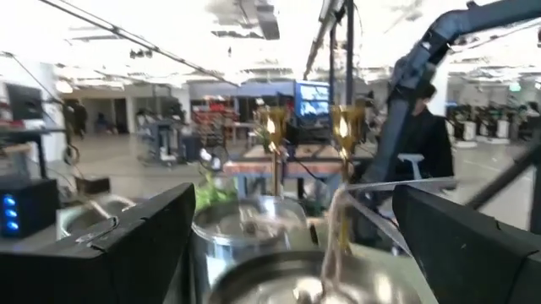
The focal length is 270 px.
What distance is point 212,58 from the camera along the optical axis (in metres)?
4.97

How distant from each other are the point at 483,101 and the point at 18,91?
257.55 inches

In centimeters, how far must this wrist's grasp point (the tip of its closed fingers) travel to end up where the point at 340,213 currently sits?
18.9

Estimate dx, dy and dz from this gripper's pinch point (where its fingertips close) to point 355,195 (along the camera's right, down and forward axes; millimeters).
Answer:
(170, 70, 482)

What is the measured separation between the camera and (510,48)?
434.9 cm

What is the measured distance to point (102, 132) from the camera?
4991 millimetres

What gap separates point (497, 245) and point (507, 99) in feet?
19.59

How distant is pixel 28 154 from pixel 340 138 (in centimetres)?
398.0

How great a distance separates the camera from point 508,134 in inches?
180.17

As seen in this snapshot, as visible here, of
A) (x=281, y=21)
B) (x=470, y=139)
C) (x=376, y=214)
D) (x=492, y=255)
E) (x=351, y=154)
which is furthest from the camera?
(x=470, y=139)

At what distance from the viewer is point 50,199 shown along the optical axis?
288.2 cm

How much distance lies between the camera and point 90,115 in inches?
191.19

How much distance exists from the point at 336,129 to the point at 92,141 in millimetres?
5771

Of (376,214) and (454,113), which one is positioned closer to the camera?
(376,214)

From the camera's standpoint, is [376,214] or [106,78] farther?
[106,78]

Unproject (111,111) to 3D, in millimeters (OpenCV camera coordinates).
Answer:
(-2928, -775, 4942)

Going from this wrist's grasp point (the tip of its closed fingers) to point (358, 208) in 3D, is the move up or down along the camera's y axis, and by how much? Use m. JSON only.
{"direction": "down", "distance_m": 0.097}

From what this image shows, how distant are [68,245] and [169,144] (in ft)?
17.66

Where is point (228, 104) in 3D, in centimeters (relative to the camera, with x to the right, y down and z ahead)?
(-80.2, -92.5, 504.4)

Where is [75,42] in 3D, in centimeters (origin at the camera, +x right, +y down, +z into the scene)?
(-293.2, -167.0, 403.8)

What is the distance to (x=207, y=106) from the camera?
505.4 centimetres

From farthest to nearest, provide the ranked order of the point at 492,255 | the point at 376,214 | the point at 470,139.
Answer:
1. the point at 470,139
2. the point at 376,214
3. the point at 492,255

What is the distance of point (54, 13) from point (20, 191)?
238.0 centimetres

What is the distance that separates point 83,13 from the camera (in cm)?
356.8

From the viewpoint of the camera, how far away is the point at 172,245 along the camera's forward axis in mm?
85

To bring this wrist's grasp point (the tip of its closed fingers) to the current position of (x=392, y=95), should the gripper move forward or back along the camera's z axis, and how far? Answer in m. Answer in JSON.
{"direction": "forward", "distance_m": 0.424}
